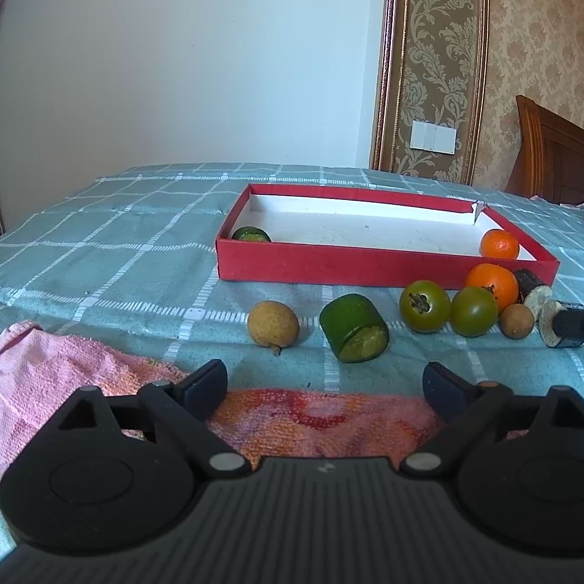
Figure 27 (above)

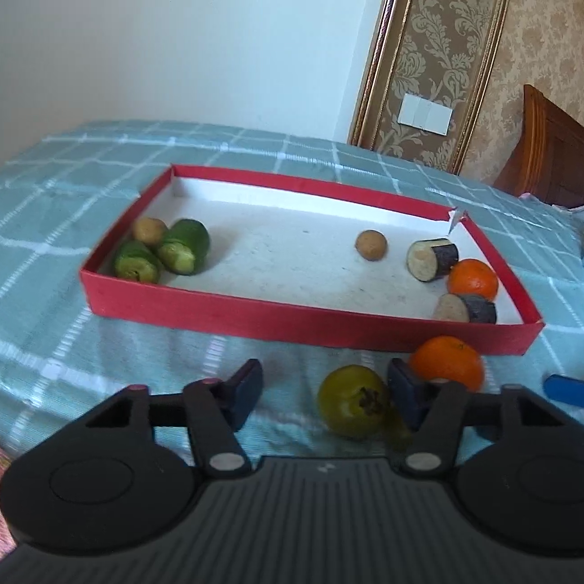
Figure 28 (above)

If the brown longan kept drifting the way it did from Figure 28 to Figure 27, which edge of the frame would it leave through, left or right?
left
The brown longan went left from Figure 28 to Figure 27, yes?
yes
